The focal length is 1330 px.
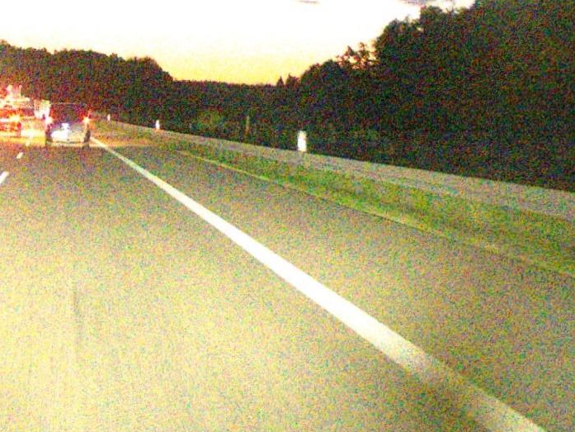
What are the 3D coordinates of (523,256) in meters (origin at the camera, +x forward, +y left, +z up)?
(16.44, -2.77, -0.44)

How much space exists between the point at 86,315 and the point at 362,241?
25.3 feet

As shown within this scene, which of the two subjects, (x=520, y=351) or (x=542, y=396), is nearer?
(x=542, y=396)

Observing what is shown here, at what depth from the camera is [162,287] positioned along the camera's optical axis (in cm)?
1227

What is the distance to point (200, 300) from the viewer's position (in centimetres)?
1150

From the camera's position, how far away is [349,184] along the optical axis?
30139 millimetres

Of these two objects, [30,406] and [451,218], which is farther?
[451,218]

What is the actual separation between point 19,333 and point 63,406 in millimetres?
2344

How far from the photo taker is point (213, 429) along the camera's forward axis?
267 inches

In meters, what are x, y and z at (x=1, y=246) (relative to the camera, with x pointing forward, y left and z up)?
(15.59, 3.38, -0.36)

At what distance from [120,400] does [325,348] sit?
2.37 meters

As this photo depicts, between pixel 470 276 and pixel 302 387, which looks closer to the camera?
pixel 302 387

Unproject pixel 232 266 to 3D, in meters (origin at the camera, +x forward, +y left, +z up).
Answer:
(14.28, 0.59, -0.51)

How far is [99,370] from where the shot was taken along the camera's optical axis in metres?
8.16

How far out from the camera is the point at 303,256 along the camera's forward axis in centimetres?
1553

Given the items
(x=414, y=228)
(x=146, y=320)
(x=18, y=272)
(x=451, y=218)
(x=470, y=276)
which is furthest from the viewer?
(x=451, y=218)

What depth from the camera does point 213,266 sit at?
14208mm

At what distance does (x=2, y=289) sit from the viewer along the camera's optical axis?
1172 cm

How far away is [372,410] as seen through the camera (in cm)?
749

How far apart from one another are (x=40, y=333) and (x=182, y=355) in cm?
129

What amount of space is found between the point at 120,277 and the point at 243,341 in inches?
147

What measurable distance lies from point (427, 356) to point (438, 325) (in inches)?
57.1

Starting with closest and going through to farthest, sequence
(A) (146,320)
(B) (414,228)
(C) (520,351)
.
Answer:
(C) (520,351), (A) (146,320), (B) (414,228)
